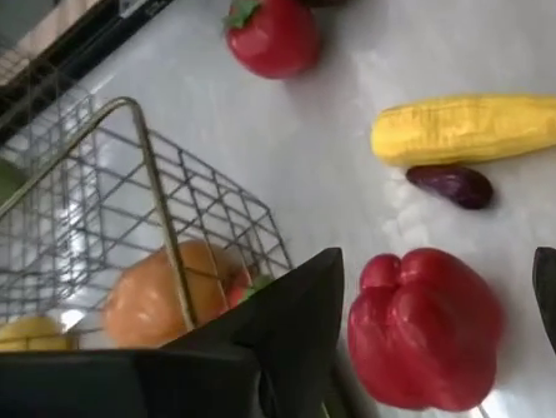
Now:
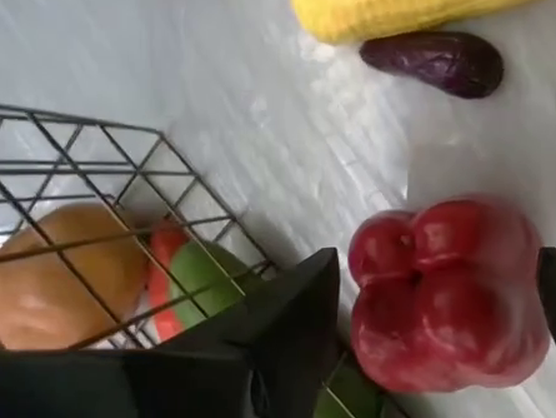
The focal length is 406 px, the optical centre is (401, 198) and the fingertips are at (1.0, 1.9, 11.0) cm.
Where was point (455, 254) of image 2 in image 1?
[423, 274]
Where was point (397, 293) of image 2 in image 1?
[383, 296]
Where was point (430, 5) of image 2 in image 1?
[447, 147]
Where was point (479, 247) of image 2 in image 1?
[440, 276]
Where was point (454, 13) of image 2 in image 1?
[462, 154]
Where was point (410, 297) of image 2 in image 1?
[390, 300]
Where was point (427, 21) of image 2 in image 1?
[446, 158]
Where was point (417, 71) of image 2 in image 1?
[436, 186]
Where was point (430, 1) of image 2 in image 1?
[447, 145]
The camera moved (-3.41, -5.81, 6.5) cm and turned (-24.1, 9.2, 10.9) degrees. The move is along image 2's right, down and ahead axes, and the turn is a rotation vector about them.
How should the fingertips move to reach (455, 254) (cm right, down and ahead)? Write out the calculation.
Same point in image 1: (423, 274)
Lens distortion: small
With the camera's turn undone = (423, 274) rotated by (24.1, -9.2, -10.9) degrees = (354, 102)
Shift in y = 102 - 254 = -152 px
Pixels from centre = 102 - 198 = -96 px
Depth = (focal length * move down - pixels from centre * move ahead) / shift = (406 * (-5.81) - (-96) * 6.5) / (-152) = (-2358.86 - (-624)) / (-152) = -1734.86 / (-152) = 11.4 cm
Right of the camera = (x - centre x) * depth / focal length = (455 - 401) * 11.4 / 406 = 1.5 cm
Down from the camera = (y - centre y) * depth / focal length = (254 - 198) * 11.4 / 406 = 1.6 cm
From the fingertips = (right, down, depth) - fingertips = (1.5, 1.6, 11.4) - (1.0, 1.9, 11.0) = (0.5, -0.3, 0.4) cm
Would closing now pinch that exact spot? maybe
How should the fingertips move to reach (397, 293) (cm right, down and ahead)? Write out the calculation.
Same point in image 1: (383, 296)
Lens distortion: small
With the camera's turn undone = (383, 296) rotated by (24.1, -9.2, -10.9) degrees = (319, 131)
Shift in y = 131 - 293 = -162 px
Pixels from centre = 131 - 198 = -67 px
Depth = (focal length * move down - pixels from centre * move ahead) / shift = (406 * (-5.81) - (-67) * 6.5) / (-162) = (-2358.86 - (-435.5)) / (-162) = -1923.36 / (-162) = 11.9 cm
Right of the camera = (x - centre x) * depth / focal length = (397 - 401) * 11.9 / 406 = -0.1 cm
Down from the camera = (y - centre y) * depth / focal length = (293 - 198) * 11.9 / 406 = 2.8 cm
From the fingertips = (right, down, depth) - fingertips = (-0.1, 2.8, 11.9) - (1.0, 1.9, 11.0) = (-1.1, 0.9, 0.9) cm
Would closing now pinch that exact spot? maybe
